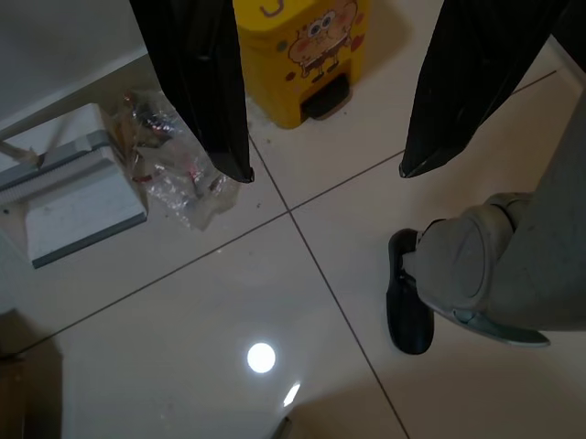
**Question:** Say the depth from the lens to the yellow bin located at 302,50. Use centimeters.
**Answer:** 49.0 cm

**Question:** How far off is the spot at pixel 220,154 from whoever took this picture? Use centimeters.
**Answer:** 8.8 cm

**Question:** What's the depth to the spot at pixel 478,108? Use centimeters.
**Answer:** 7.6 cm

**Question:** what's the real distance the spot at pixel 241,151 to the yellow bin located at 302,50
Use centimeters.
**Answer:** 44.5 cm

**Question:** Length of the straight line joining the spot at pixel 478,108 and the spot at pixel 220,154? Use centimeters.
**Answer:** 5.7 cm

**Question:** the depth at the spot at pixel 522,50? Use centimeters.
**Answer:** 6.6 cm

